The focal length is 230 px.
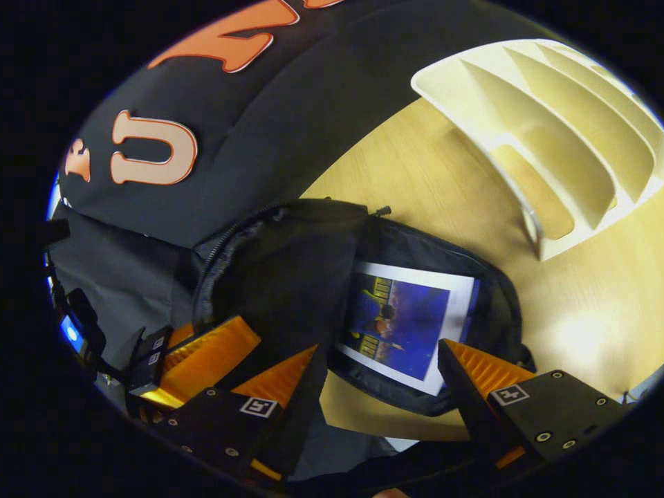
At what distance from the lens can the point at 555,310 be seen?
0.465 feet

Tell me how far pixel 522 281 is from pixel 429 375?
0.569 feet

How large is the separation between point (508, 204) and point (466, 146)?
14.9 cm

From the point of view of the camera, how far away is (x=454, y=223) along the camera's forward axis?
0.929ft

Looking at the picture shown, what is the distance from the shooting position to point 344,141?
52.7 cm

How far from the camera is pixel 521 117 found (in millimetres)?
175

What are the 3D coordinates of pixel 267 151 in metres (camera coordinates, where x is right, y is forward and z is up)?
(-0.174, 0.505, 0.278)

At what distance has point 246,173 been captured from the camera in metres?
0.562

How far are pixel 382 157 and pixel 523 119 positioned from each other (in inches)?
12.48

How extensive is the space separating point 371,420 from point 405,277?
0.336m

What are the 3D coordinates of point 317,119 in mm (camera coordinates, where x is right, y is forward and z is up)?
(-49, 437, 340)

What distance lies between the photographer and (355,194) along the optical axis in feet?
1.614

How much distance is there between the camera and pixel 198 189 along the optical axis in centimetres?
56.2

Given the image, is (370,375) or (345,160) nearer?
(370,375)

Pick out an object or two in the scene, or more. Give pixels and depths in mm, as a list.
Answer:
- tabletop (437,187): 321 mm

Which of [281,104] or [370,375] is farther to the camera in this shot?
[281,104]

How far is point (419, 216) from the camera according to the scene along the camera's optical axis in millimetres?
338

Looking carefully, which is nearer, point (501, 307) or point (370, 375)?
point (501, 307)
